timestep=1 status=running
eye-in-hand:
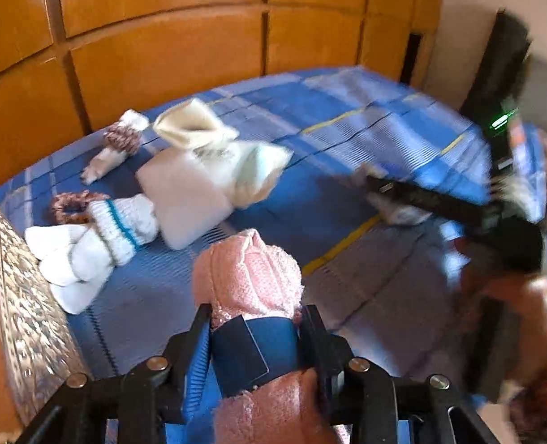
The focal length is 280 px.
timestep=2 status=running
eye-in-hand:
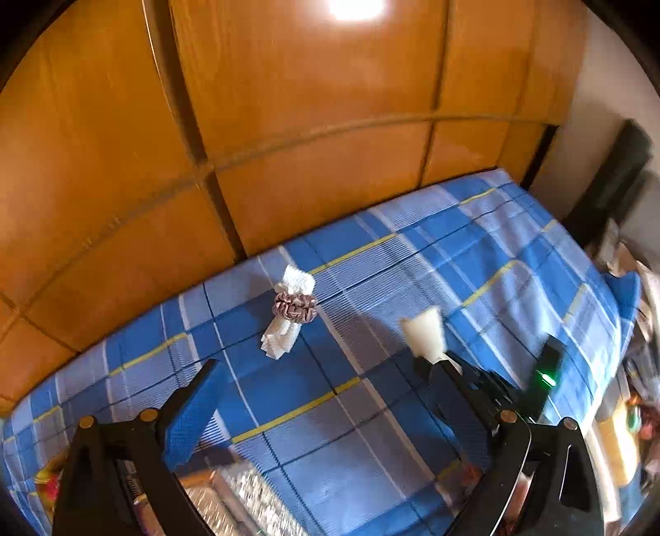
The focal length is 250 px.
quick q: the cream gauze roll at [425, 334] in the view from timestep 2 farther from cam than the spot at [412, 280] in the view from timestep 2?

No.

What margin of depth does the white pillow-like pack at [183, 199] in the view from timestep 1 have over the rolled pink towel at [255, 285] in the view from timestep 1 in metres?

Approximately 0.089 metres.

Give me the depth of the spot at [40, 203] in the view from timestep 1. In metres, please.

Approximately 0.235 metres.

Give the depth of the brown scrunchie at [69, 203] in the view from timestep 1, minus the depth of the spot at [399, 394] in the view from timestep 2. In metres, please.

-0.044 metres.

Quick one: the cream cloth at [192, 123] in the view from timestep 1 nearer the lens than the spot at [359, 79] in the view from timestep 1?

Yes.

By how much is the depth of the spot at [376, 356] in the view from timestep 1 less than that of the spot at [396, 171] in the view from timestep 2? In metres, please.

0.247 metres.

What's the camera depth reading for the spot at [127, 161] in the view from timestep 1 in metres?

Approximately 0.294 metres.

